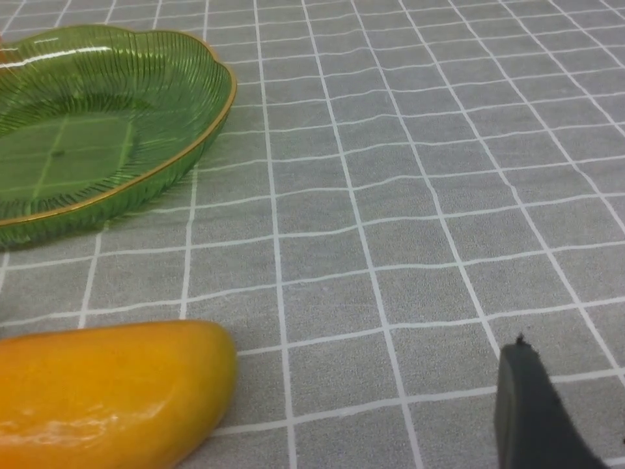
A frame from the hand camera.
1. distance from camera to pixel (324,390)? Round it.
25 centimeters.
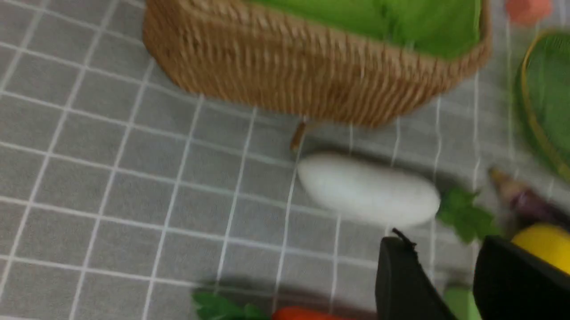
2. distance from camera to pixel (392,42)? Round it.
42 centimeters.
